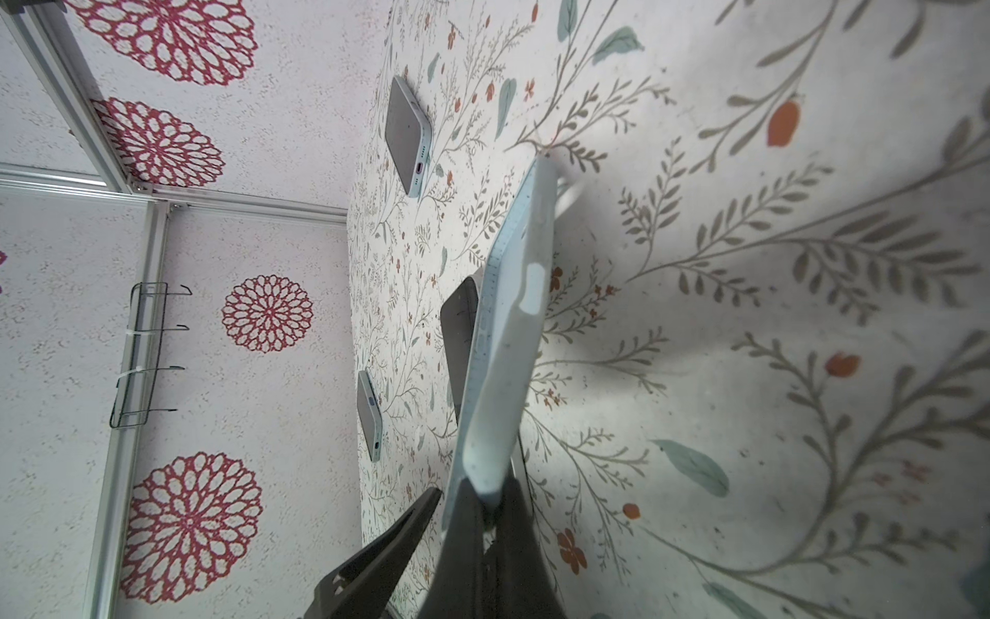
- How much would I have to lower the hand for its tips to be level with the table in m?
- around 0.07 meters
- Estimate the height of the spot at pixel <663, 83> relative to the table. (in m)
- around 0.00 meters
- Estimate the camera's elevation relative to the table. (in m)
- around 0.12 meters
